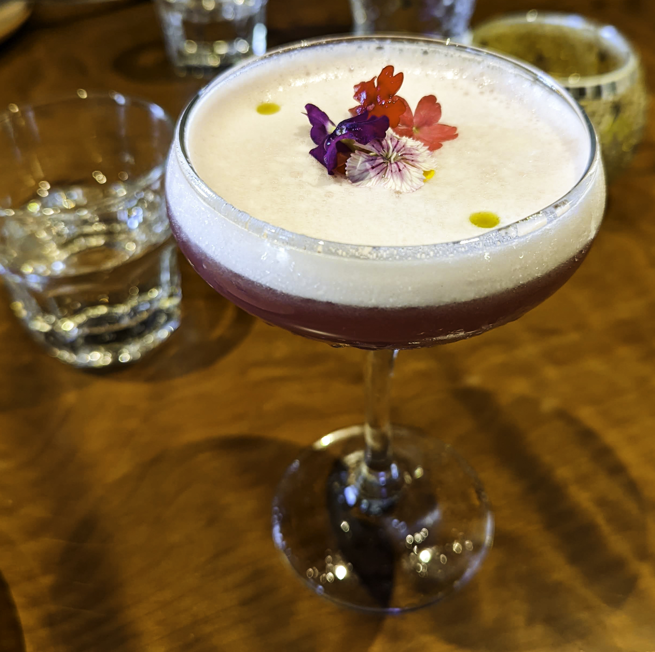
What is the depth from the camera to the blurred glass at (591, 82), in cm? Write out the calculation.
Edge pixels: (486, 20), (629, 162)
Real size parallel to the image plane ≈ 8.3 cm
Size in pixels = √((629 - 486)² + (162 - 20)²) = 202 px
Focal length ≈ 710 px
Distance = focal length · real size / size in pixels = 710 · 8.3 / 202 = 29.2 cm
